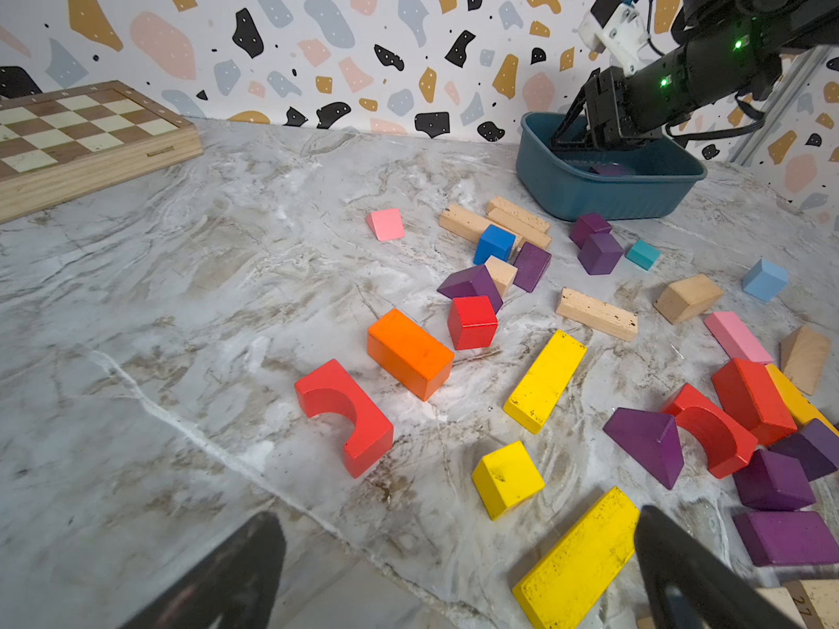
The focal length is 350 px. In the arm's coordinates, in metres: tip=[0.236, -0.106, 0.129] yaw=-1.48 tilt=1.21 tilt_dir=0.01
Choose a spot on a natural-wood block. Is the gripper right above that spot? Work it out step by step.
Natural-wood block: pixel (834, 604)
Spot straight below the gripper: (414, 591)
Error right in the image ≈ 0.242 m
Error up in the image ≈ -0.003 m
Image right, in the arm's axes = (cos(yaw), sin(yaw)) = (cos(-1.48), sin(-1.48)) = (0.091, -0.996)
Image up, in the arm's axes = (-sin(yaw), cos(yaw)) = (0.996, 0.091)
Move = error right × image right + error up × image up = 0.242 × (0.091, -0.996) + (-0.003) × (0.996, 0.091) = (0.019, -0.241) m
New position = tip + move = (0.236, -0.106) + (0.019, -0.241) = (0.255, -0.347) m
Distance to move = √(0.019² + (-0.241)²) = 0.242 m
Lined up (within 0.02 m)? 0.242 ≥ 0.02, so no
